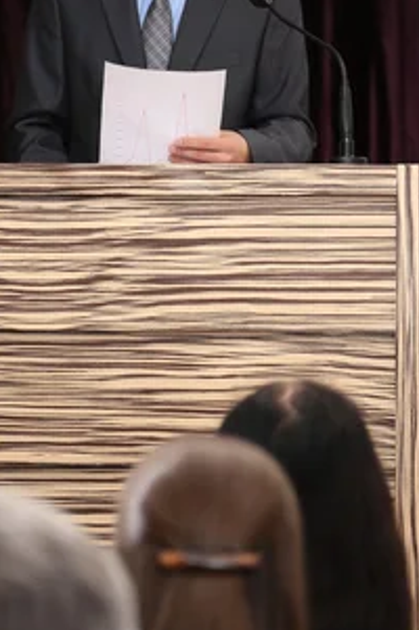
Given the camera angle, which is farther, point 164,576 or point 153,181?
point 153,181

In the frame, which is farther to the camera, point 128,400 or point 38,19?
point 38,19

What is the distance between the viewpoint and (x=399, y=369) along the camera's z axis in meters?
5.73

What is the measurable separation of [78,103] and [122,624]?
510cm

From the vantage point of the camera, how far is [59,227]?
5782mm

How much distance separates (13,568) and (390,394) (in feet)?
13.1

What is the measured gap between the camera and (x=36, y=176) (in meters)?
5.78

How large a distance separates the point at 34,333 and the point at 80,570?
159 inches

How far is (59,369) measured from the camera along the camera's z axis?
5796 millimetres

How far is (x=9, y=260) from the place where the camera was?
5794 millimetres

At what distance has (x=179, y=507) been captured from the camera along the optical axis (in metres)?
2.39

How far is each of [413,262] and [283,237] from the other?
18cm

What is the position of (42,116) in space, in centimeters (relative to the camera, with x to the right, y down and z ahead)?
(-26, -31, 682)

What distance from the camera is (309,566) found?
331 centimetres

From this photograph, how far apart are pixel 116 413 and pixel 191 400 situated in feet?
0.34

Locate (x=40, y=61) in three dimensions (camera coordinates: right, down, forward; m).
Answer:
(-0.27, -0.40, 6.90)

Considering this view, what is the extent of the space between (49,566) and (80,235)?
4037 millimetres

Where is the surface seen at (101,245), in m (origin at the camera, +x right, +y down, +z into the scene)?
(-0.14, -0.09, 5.79)

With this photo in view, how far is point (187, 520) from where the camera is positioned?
2.38 meters

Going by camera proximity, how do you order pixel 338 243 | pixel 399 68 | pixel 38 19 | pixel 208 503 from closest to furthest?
pixel 208 503, pixel 338 243, pixel 38 19, pixel 399 68

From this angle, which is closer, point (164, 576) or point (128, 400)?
point (164, 576)

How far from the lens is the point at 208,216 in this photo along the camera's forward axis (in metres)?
5.79

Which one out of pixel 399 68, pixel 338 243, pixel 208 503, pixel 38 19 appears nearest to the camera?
pixel 208 503
